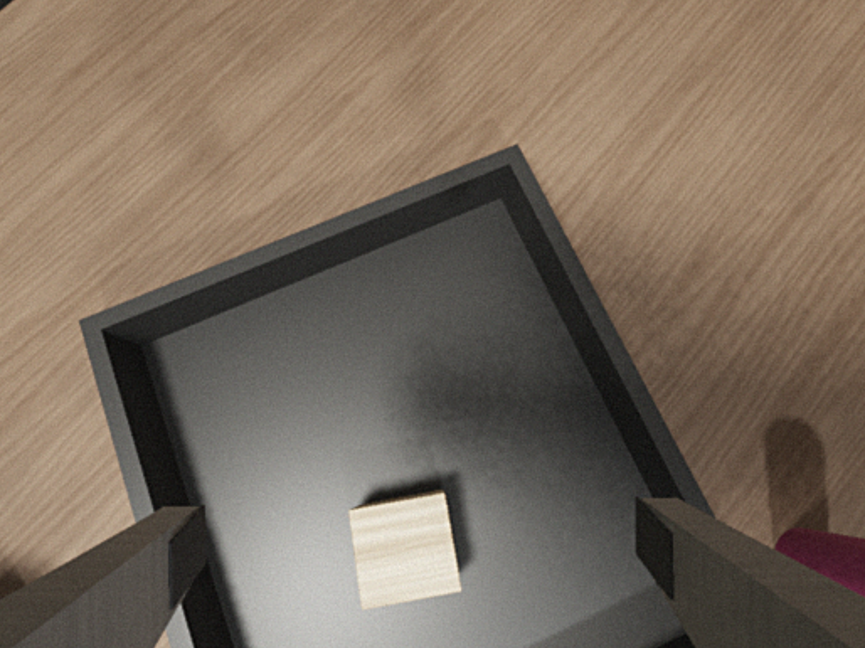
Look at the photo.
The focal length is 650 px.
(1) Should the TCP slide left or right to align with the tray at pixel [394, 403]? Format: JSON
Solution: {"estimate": "left"}
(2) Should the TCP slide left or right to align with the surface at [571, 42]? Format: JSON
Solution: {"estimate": "right"}
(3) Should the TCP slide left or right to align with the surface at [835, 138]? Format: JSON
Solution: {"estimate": "right"}
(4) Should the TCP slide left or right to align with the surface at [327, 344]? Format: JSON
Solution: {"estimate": "left"}
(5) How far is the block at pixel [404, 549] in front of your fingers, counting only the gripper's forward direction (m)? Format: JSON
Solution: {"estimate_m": 0.135}
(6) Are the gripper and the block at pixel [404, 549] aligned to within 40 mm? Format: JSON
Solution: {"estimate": false}
